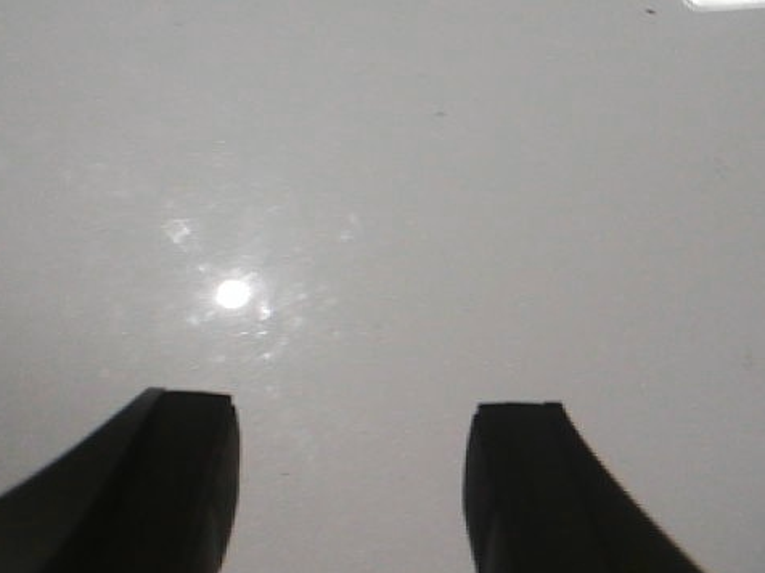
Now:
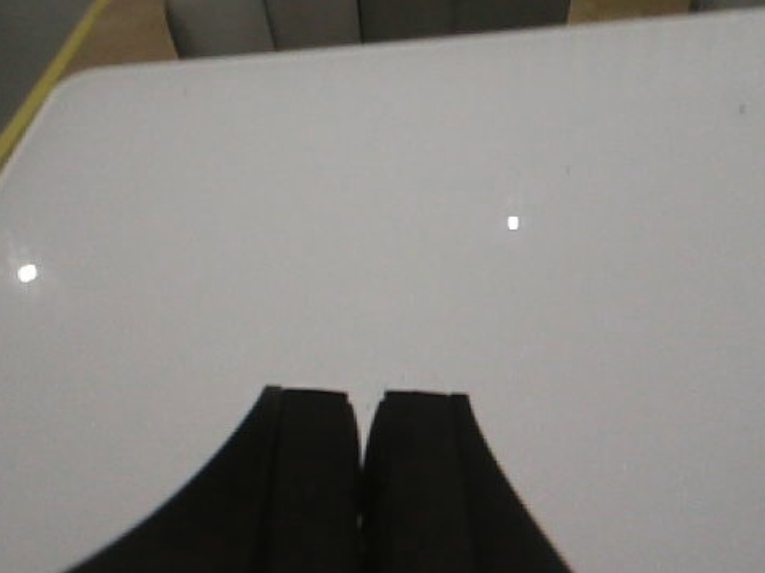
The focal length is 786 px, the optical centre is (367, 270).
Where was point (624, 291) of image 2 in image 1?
[515, 328]
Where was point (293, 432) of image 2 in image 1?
on the gripper
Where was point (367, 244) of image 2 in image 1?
[192, 239]
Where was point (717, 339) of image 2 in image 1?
[617, 409]
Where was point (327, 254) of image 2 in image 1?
[137, 256]
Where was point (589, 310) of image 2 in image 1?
[472, 361]
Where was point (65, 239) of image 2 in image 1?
out of view
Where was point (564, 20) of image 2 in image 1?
out of view
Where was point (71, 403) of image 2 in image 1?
out of view
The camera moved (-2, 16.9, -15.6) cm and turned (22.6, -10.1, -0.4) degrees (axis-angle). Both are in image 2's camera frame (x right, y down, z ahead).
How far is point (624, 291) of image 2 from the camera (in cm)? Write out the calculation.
In image 1: (515, 328)
Lens distortion: small
Without the rotation = (515, 328) rotated by (-22.6, 10.1, 0.4) degrees = (693, 683)
Parallax in y = 683 − 291 = 392 px
Pixels from centre = 683 − 270 = 413 px
Depth = (focal length × move down − pixels from centre × move ahead) / parallax = (786 × 16.9 − 413 × (-15.6)) / 392 = (13283.4 − (-6442.8)) / 392 = 19726.2 / 392 = 50.3 cm
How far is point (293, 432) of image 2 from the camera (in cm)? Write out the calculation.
In image 1: it moves with the camera, so can't triangulate
Depth by eye ≈ 10.2 cm
